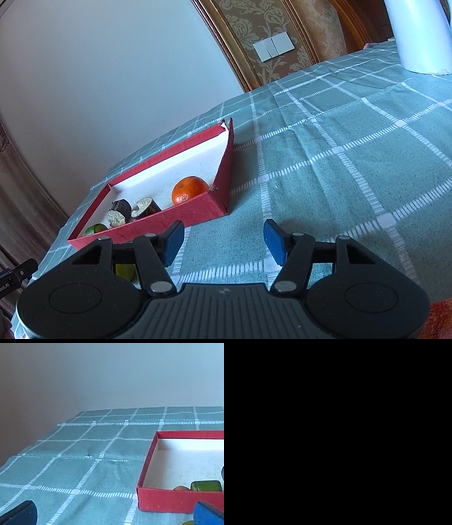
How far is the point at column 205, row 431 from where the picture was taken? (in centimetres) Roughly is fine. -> 41 cm
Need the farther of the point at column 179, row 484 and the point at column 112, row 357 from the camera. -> The point at column 112, row 357
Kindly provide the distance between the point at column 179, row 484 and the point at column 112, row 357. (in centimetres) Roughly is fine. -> 70 cm
